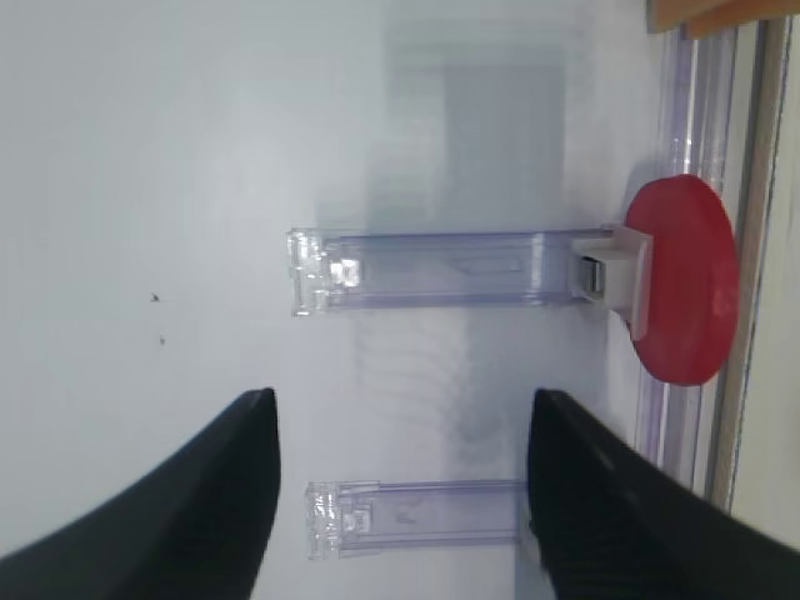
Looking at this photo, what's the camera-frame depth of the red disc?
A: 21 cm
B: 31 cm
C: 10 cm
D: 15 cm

A

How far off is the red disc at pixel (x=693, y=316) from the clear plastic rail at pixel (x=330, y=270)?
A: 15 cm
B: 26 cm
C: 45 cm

A

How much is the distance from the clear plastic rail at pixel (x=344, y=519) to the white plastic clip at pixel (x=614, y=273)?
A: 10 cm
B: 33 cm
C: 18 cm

C

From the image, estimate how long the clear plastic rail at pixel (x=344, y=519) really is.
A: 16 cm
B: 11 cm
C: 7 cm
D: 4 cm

B

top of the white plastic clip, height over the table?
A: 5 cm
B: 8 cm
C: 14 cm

A

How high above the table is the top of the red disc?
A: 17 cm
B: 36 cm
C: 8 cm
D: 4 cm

C

